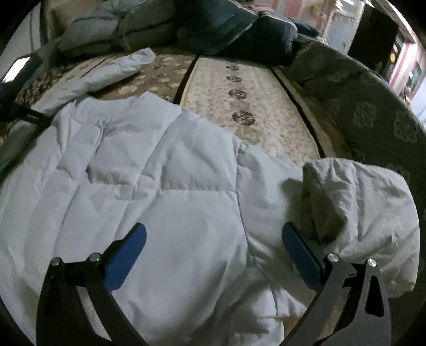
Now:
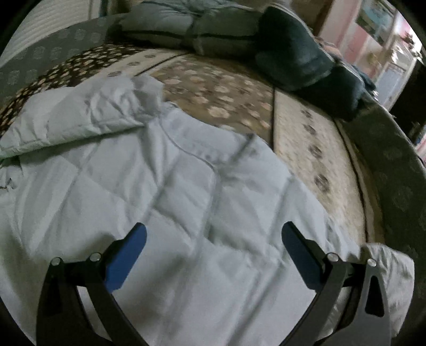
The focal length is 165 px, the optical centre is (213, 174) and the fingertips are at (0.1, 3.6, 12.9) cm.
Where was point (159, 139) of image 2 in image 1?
[66, 122]
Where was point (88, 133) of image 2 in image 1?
[27, 137]
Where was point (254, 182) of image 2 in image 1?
[132, 126]
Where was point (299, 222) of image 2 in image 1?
[185, 149]
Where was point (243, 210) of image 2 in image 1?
[115, 150]
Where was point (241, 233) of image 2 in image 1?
[111, 169]
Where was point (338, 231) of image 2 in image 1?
[257, 154]
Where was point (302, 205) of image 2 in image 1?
[188, 132]
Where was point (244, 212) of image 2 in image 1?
[116, 151]
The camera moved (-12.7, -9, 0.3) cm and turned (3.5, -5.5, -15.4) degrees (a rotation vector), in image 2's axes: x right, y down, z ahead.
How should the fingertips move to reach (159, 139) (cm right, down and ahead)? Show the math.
Match in image 1: (66, 122)
Lens distortion: too large to triangulate
Estimated depth ≈ 21.0 cm
Right of the camera ≈ -7.3 cm
Down from the camera ≈ -4.8 cm
From the fingertips = (right, down, depth) − fingertips = (-7.3, -4.8, 21.0) − (0.1, 3.6, 12.9) = (-7.4, -8.4, 8.1) cm
Would closing now pinch that exact spot? no
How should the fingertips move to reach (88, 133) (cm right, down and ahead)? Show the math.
Match in image 1: (27, 137)
Lens distortion: too large to triangulate
Estimated depth ≈ 17.3 cm
Right of the camera ≈ -17.2 cm
Down from the camera ≈ -5.7 cm
From the fingertips = (right, down, depth) − fingertips = (-17.2, -5.7, 17.3) − (0.1, 3.6, 12.9) = (-17.3, -9.3, 4.4) cm
Would closing now pinch that exact spot? no
